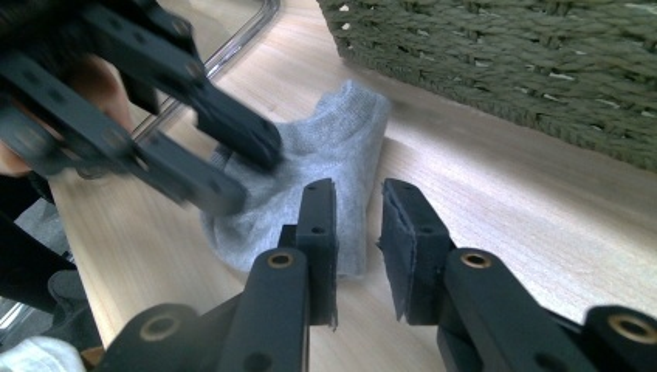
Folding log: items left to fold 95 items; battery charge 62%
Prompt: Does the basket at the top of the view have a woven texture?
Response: Yes, its side has a woven texture.

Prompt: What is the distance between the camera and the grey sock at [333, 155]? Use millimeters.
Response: 140mm

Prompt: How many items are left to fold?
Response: 95 items

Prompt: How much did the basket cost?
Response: The photo can't show that.

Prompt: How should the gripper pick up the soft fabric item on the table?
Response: Pinch a thick part of the fabric between the jaws and lift it gently so it doesn't slip or unfold.

